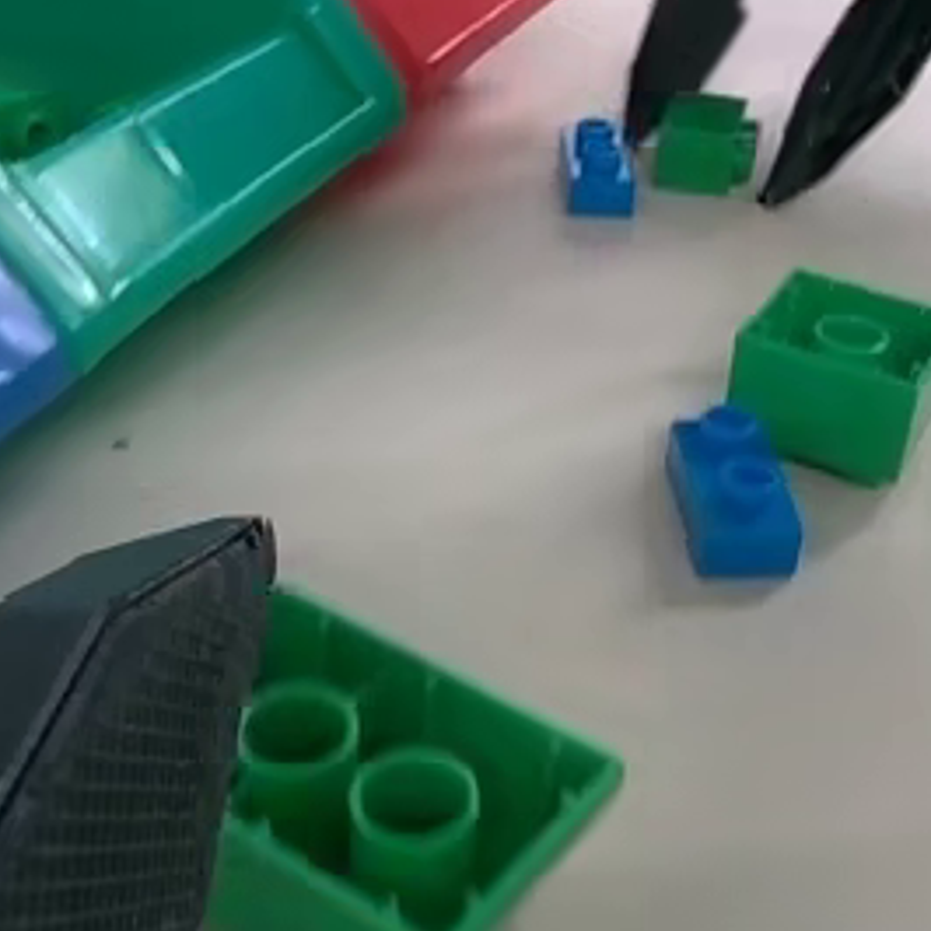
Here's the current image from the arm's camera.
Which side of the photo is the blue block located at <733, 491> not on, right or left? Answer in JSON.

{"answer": "left"}

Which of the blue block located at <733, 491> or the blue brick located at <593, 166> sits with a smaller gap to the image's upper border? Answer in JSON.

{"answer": "the blue brick"}

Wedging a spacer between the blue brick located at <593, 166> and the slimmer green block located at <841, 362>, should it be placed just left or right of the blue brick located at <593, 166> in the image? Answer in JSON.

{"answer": "right"}

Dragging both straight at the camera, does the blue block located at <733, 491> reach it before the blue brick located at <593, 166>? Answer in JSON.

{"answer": "yes"}

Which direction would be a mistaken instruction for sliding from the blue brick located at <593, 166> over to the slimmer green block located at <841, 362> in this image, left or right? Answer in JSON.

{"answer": "left"}

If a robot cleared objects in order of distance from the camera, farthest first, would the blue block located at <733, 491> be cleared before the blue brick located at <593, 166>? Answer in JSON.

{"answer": "no"}

